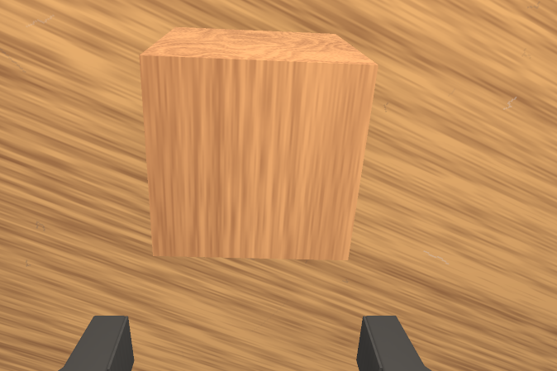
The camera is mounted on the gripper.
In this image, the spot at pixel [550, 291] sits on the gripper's right.
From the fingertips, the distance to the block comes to 71 mm.
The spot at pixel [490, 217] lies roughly 97 mm from the fingertips.
